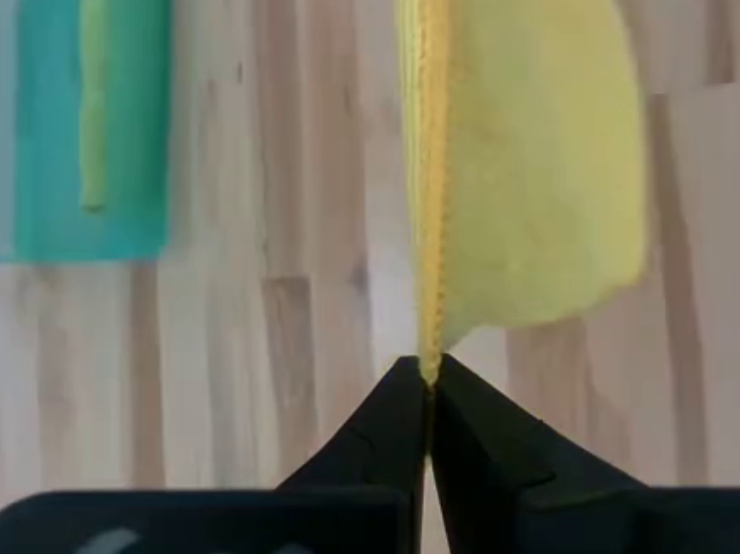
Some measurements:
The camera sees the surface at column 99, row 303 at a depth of 45 cm.
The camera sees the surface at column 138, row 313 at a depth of 43 cm.
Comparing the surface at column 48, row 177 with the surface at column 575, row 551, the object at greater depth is the surface at column 48, row 177.
